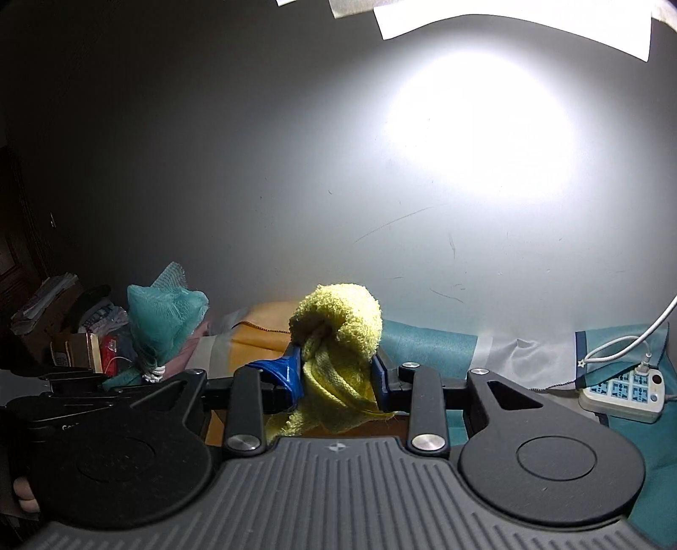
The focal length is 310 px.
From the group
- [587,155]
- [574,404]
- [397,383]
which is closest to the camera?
[397,383]

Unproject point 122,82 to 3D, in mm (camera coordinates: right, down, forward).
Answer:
(-570, -506, 564)

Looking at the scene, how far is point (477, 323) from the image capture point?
517mm

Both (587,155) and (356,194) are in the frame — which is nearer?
(587,155)

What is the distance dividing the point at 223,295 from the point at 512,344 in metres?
0.645

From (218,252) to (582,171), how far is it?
72.0 cm

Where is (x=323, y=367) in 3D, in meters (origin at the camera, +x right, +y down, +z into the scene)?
(-0.006, 0.036, 0.117)

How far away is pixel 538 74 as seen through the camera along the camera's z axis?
30.4cm

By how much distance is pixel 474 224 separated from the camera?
0.448 metres

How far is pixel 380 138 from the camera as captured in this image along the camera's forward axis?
442 mm

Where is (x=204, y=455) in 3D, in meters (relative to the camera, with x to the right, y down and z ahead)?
(-0.026, 0.035, 0.050)

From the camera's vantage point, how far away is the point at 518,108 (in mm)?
342

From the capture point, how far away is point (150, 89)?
543 mm

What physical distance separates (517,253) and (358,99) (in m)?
0.340

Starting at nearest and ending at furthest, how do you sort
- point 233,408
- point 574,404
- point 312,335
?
point 233,408 < point 312,335 < point 574,404

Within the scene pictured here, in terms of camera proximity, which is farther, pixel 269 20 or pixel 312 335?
pixel 269 20

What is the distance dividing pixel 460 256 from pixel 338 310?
0.408 m

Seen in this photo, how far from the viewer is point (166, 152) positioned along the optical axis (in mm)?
609

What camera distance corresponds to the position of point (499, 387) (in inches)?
3.04

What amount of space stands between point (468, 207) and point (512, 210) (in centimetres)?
6.9

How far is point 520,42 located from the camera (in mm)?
290

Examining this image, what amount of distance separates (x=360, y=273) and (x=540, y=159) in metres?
0.359

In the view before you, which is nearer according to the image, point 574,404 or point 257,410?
point 257,410
